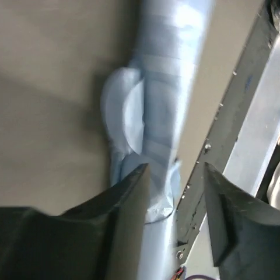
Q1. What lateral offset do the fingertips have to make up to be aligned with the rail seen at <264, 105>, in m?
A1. Just about 0.208 m to the right.

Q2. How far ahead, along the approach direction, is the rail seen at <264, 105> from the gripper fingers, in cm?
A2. Around 32.6 cm forward.

